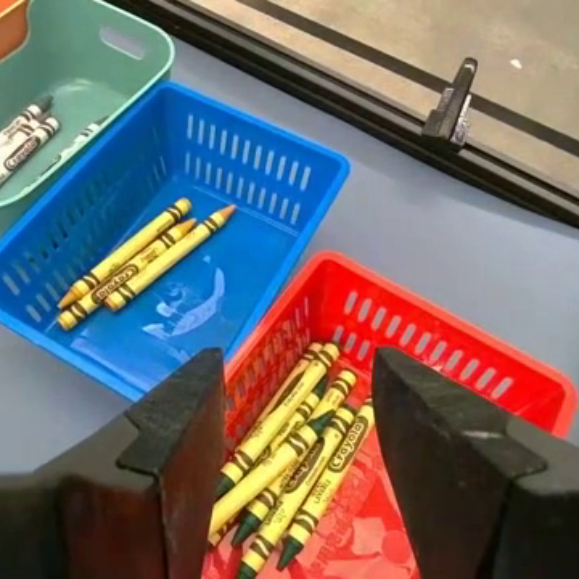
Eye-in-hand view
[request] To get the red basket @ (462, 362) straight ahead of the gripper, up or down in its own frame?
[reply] Down.
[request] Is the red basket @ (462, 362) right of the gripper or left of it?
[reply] Right.
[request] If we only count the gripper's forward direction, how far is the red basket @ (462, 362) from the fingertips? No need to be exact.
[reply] 94 mm.
